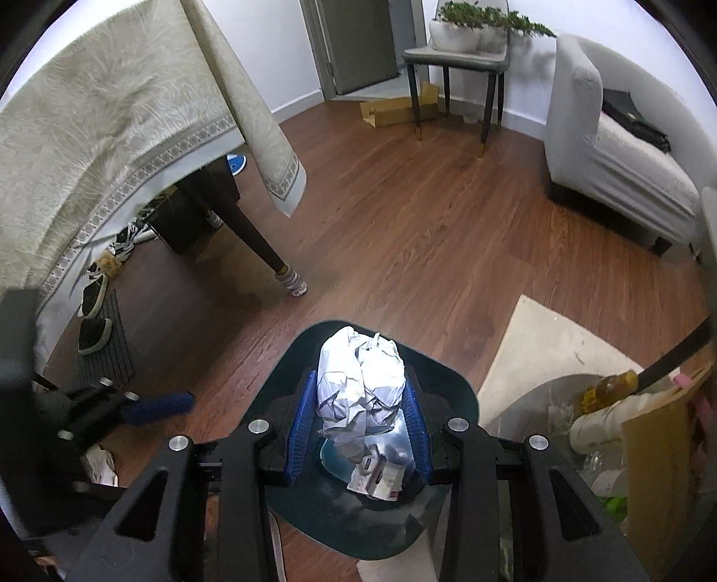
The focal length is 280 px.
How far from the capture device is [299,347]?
31.8 centimetres

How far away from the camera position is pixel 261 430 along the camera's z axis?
0.243ft

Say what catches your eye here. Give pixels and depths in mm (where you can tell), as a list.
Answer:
- cloth-covered table (112, 112)
- crumpled white paper wad (358, 403): 96 mm
- wrappers (381, 479): 419 mm
- chair (456, 62)
- bin (448, 381): 278 mm
- sofa (618, 148)

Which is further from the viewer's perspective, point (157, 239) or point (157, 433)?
point (157, 239)

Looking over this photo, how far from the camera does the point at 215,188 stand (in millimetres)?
418

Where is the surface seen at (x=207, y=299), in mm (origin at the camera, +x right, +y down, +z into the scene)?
(-464, -7, 757)

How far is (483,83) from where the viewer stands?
99.4cm

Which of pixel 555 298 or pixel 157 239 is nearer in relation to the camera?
pixel 555 298

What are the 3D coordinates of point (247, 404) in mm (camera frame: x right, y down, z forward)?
(-254, 237, 564)

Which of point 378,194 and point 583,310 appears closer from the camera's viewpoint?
point 583,310

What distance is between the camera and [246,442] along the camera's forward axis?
0.07 meters

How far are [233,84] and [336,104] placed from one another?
1.74m

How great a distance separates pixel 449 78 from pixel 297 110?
3.563 feet

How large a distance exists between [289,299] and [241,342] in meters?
0.17

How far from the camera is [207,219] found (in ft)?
2.97

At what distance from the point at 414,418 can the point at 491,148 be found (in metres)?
1.30

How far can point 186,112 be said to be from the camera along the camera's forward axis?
223 mm

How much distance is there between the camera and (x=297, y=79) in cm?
143.7
